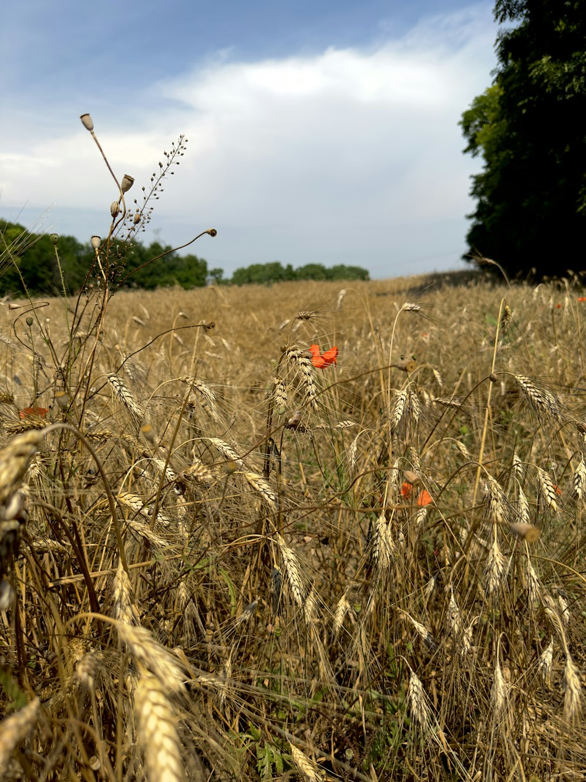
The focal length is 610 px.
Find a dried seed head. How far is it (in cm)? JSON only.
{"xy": [496, 566], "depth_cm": 70.3}
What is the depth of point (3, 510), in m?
0.419
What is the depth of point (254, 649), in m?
0.818
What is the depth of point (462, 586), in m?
0.885
